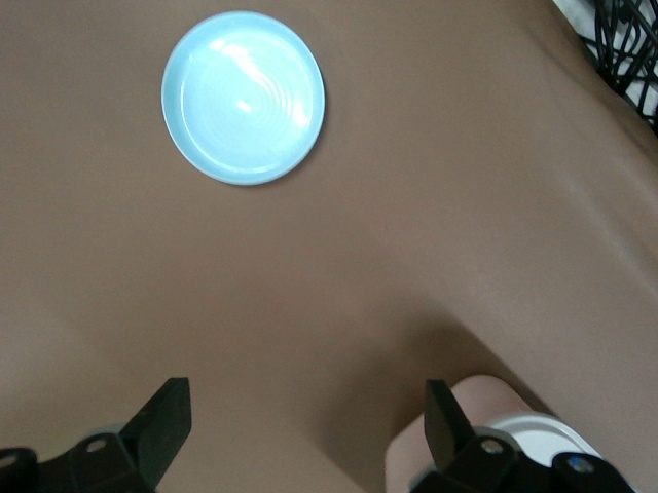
Operator: What's the left-right and up-down distance between where the gripper is pointing and the blue plate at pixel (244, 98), in cm?
Robot: Left: 9.2 centimetres and up: 21.3 centimetres.
Operator: find the forward offset of the blue plate from the fingertips along the approach axis
[cm]
Robot: 31.6 centimetres.
